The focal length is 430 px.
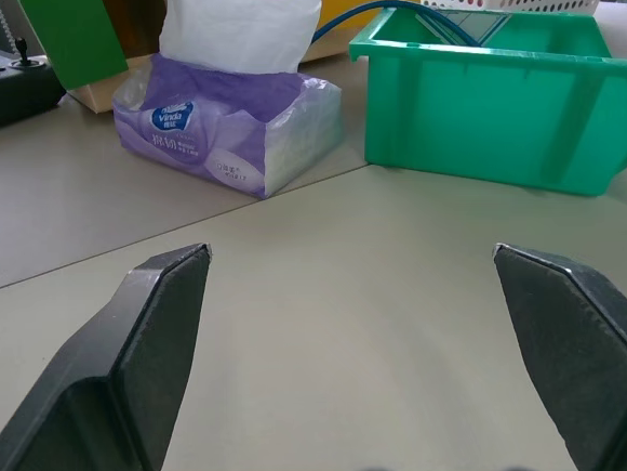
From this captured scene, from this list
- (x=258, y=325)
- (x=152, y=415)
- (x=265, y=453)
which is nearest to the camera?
(x=152, y=415)

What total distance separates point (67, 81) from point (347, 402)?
291mm

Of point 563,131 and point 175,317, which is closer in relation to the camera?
point 175,317

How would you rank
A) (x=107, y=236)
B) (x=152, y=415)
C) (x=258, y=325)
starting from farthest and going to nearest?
(x=107, y=236)
(x=258, y=325)
(x=152, y=415)

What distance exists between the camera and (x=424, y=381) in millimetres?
159

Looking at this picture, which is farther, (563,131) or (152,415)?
(563,131)

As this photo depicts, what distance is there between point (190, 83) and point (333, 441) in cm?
22.3

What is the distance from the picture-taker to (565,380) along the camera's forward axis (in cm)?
7.5

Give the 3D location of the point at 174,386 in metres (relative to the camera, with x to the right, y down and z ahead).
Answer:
(-0.026, 0.028, 0.079)

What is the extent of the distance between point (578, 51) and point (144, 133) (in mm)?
291

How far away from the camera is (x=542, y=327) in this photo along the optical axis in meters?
0.084

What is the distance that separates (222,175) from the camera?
0.837 ft

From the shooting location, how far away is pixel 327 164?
0.280 meters

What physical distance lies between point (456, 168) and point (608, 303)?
0.651ft

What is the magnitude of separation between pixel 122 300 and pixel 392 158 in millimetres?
218

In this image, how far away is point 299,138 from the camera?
24.9 cm

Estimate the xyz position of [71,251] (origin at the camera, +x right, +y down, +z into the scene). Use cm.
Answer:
(-12.7, 0.9, 22.4)

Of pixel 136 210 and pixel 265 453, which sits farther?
pixel 136 210

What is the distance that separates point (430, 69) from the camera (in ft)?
0.732

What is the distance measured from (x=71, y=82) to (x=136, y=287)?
0.955 feet

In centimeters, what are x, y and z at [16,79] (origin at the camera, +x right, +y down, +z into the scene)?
(-23.2, -12.2, 33.1)

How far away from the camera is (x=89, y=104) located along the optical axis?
0.341 meters

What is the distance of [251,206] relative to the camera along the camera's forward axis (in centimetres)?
25.0
